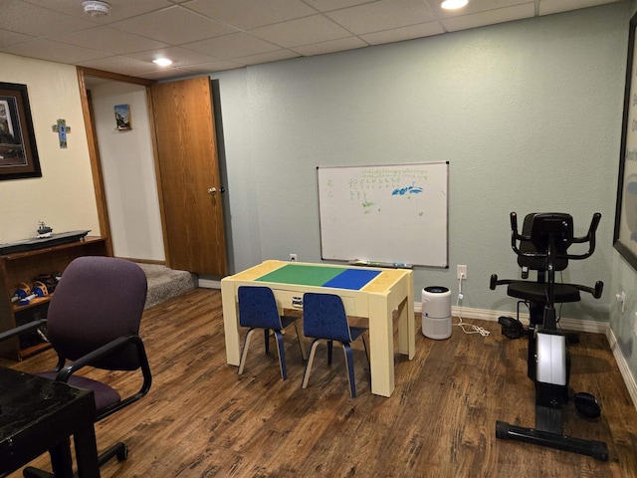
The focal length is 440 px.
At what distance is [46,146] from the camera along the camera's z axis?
375 cm

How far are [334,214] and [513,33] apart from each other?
6.70ft

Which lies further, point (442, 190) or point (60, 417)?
point (442, 190)

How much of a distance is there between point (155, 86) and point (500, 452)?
4536 millimetres

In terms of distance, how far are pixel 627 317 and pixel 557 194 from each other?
3.43 ft

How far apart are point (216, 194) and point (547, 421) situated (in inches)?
139

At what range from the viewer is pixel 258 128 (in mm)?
4363

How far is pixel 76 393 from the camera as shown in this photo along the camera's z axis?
1258mm

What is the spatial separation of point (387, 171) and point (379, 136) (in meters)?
0.31

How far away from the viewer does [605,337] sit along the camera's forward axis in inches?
126

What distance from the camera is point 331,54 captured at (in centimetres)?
389

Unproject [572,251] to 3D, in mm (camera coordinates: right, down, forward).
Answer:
(1939, 95, 3322)

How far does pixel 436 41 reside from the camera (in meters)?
3.48

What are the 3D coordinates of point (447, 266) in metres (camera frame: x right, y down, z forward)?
(1.11, 0.24, 3.75)

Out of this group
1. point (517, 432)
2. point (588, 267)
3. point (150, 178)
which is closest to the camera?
point (517, 432)

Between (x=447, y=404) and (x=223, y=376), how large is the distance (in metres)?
1.43

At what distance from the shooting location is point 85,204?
408 centimetres

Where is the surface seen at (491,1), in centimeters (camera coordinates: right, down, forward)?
(110, -152, 278)

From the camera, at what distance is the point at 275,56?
395 centimetres

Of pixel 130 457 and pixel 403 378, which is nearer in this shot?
pixel 130 457

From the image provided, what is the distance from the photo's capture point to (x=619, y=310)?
288cm

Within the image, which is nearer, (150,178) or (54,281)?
(54,281)

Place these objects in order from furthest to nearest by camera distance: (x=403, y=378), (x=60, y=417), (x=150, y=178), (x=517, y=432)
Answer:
(x=150, y=178) > (x=403, y=378) > (x=517, y=432) > (x=60, y=417)
